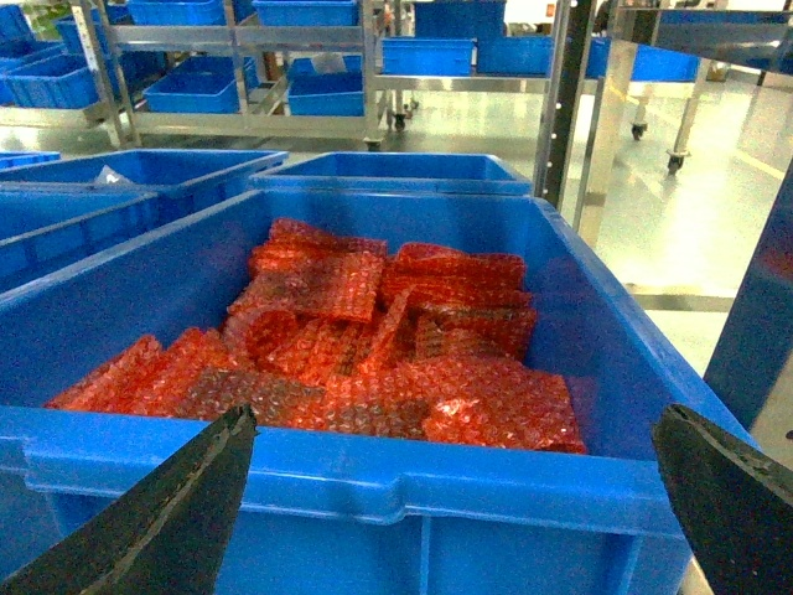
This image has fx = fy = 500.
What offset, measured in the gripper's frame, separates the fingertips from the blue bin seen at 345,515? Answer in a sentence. Move 2.7 centimeters left, 5.7 centimeters down and 2.1 centimeters forward.
